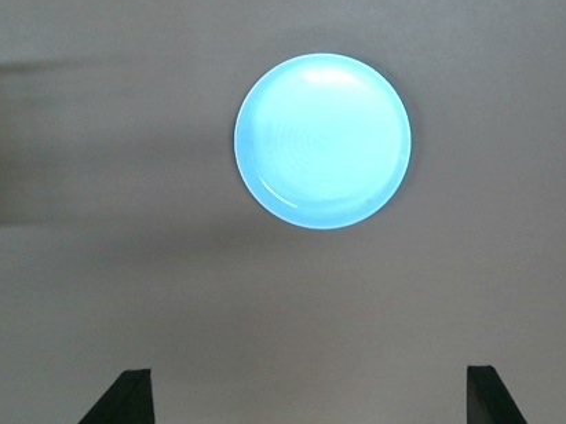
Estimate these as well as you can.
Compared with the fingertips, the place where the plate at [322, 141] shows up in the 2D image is higher.
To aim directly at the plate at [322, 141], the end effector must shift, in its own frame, up.
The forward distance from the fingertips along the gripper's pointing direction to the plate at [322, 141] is 16 in.
